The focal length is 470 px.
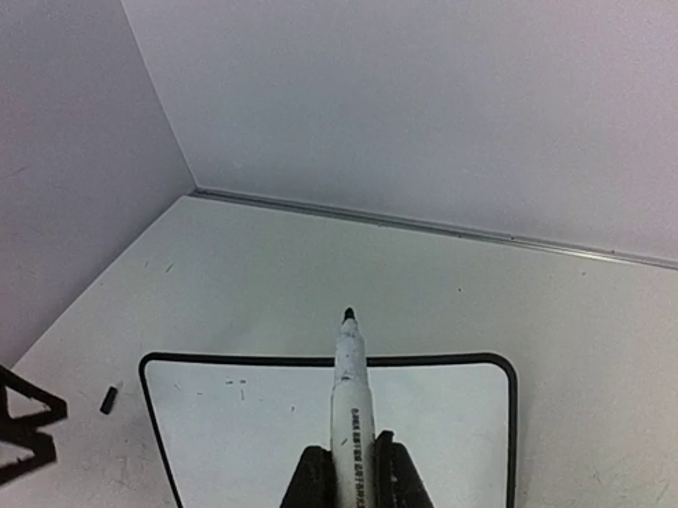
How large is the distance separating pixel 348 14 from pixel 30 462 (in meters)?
0.60

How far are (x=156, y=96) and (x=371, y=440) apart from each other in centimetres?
96.4

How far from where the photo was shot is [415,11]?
52.2 cm

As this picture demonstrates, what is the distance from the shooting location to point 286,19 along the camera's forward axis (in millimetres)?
622

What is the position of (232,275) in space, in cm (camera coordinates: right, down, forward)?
(-17.0, 3.6, 74.0)

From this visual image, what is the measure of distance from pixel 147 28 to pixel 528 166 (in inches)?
28.28

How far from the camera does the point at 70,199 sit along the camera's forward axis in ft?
2.55

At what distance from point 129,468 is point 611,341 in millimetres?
597

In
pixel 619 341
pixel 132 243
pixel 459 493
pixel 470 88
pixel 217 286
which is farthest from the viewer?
pixel 132 243

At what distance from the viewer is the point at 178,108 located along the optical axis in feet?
2.92

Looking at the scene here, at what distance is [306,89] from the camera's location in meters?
0.69

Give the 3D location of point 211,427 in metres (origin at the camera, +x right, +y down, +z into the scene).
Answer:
(-0.104, 0.143, 0.361)

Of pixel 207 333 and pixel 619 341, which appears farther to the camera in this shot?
pixel 207 333

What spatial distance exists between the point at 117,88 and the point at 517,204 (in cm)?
75.6

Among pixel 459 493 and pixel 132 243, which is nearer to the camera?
pixel 459 493

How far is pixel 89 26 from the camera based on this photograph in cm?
72.7

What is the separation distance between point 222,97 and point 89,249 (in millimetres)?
390

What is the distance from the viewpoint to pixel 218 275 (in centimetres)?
74.8

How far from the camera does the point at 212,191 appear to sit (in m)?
0.99

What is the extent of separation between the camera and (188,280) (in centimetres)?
75.7

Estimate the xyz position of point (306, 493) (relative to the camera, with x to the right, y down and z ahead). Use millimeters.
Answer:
(-6, 41, 73)

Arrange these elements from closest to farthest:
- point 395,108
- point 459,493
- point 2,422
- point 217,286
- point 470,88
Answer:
point 2,422
point 459,493
point 470,88
point 395,108
point 217,286

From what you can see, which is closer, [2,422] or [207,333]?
[2,422]
